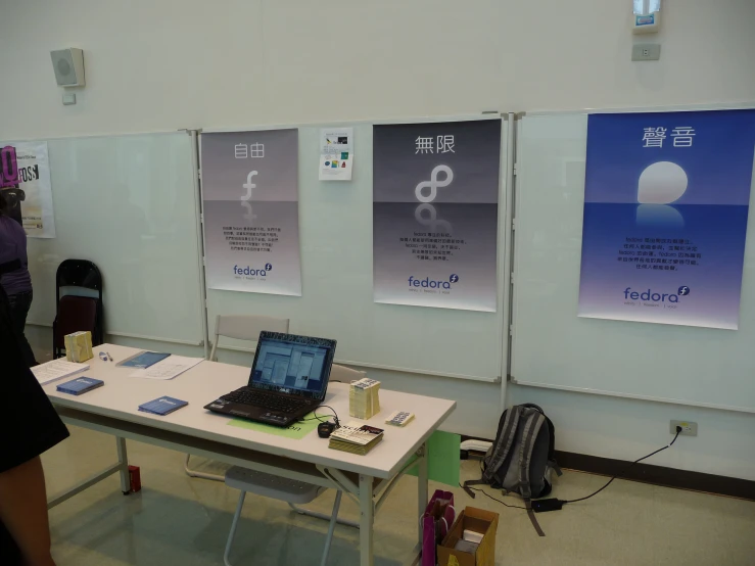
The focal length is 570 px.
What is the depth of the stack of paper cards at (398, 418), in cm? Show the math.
Endpoints: (385, 423), (414, 414)
True span ≈ 11.0 cm
Apparent span = √((414 - 385)² + (423 - 414)²) = 30 px
Depth = focal length × true span / apparent span = 570 × 11.0 / 30 = 209.0 cm
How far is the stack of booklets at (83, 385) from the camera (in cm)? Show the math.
Endpoints: (61, 392), (100, 379)
True span ≈ 16.7 cm
Apparent span = √((100 - 61)² + (392 - 379)²) = 41 px
Depth = focal length × true span / apparent span = 570 × 16.7 / 41 = 232.2 cm
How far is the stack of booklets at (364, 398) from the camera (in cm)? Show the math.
Endpoints: (364, 377), (364, 420)
True span ≈ 15.5 cm
Apparent span = 420 - 377 = 43 px
Depth = focal length × true span / apparent span = 570 × 15.5 / 43 = 205.5 cm
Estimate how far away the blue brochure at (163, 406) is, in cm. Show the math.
Endpoints: (138, 410), (188, 403)
True span ≈ 19.2 cm
Apparent span = √((188 - 138)² + (410 - 403)²) = 50 px
Depth = focal length × true span / apparent span = 570 × 19.2 / 50 = 218.9 cm
